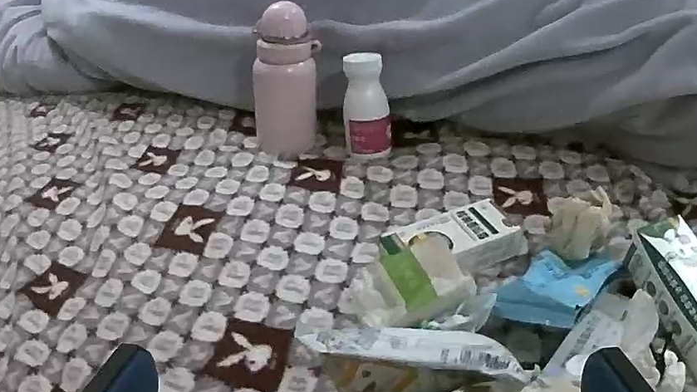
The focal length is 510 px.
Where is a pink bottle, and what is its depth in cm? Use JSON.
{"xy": [286, 70], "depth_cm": 50.4}
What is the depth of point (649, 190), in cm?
44.5
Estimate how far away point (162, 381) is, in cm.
30.6
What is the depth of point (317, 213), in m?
0.460
